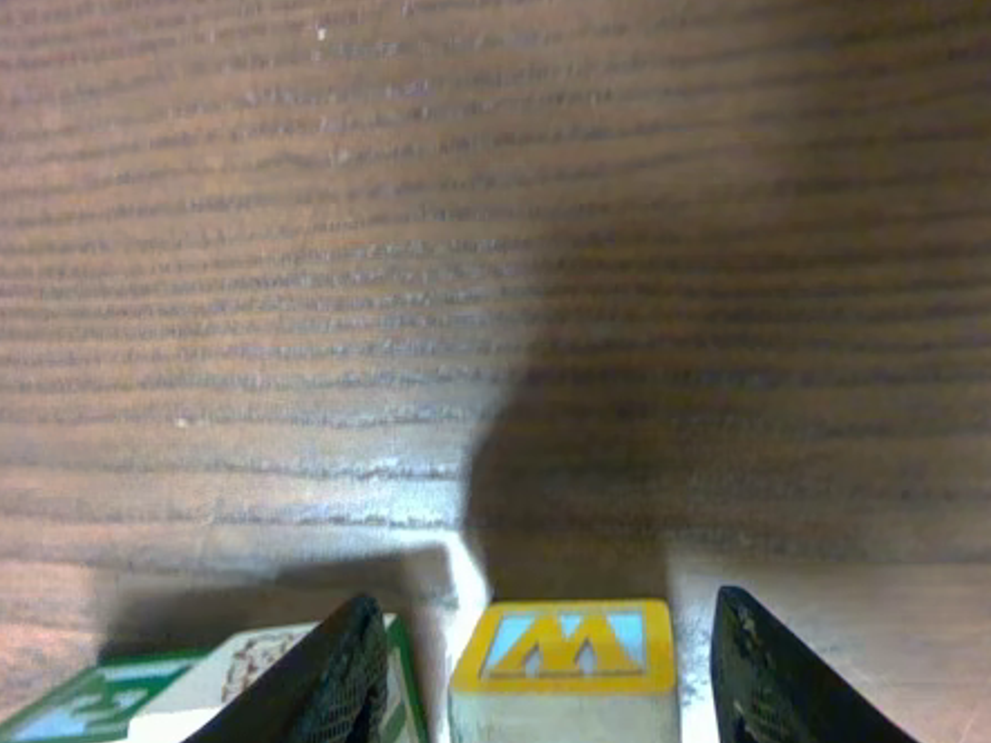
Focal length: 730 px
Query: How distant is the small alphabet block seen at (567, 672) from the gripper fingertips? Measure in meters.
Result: 0.005 m.
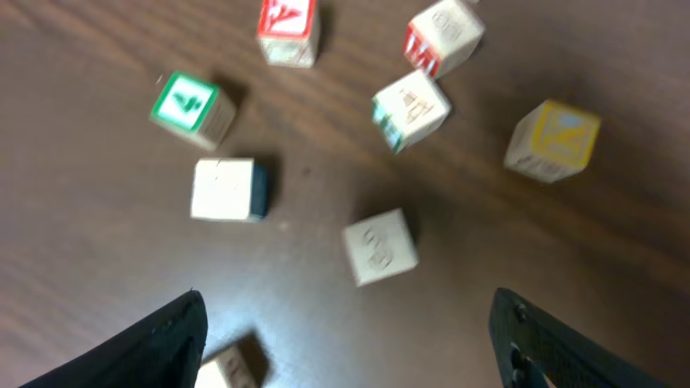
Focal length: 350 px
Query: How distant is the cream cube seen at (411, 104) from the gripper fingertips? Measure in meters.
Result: 0.127 m.
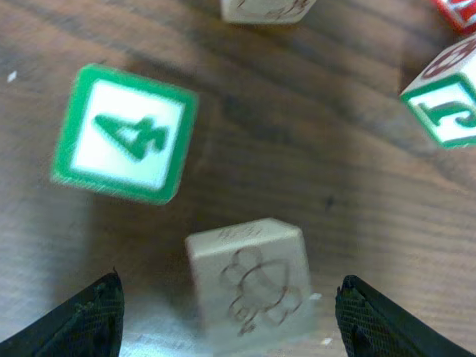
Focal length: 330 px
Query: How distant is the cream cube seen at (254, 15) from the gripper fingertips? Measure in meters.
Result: 0.094 m.
